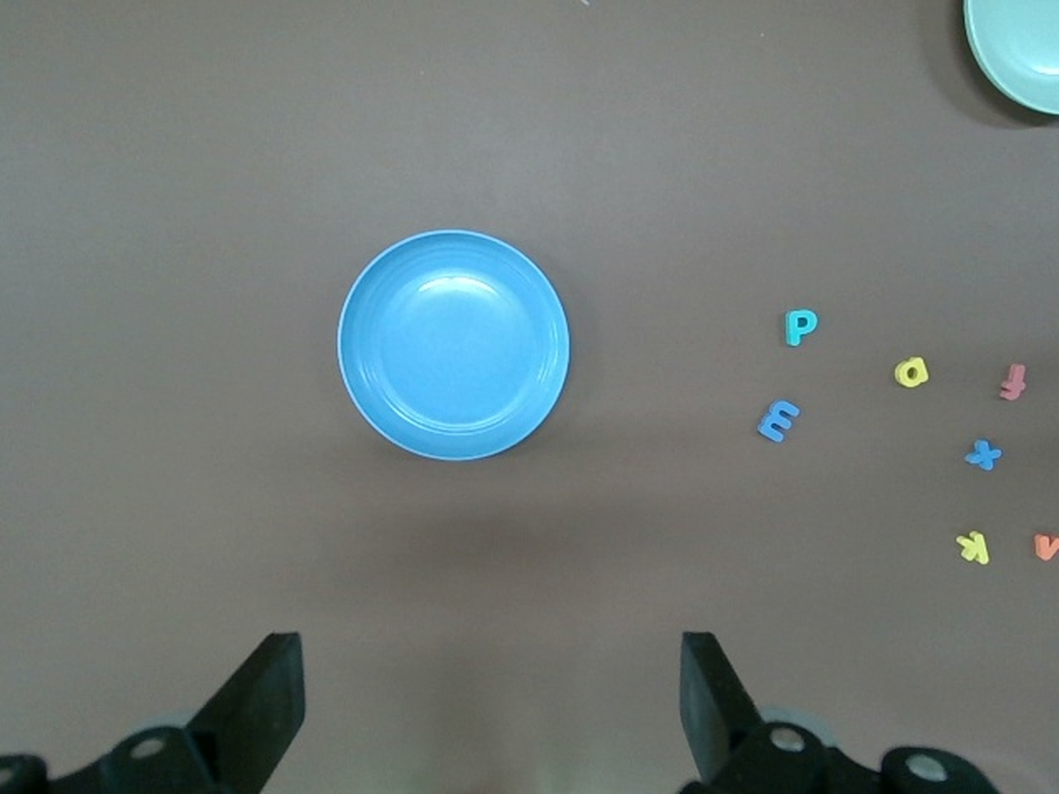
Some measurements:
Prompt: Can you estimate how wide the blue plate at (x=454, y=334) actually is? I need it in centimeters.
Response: ~20cm

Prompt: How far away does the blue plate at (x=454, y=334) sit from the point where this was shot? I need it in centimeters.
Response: ~57cm

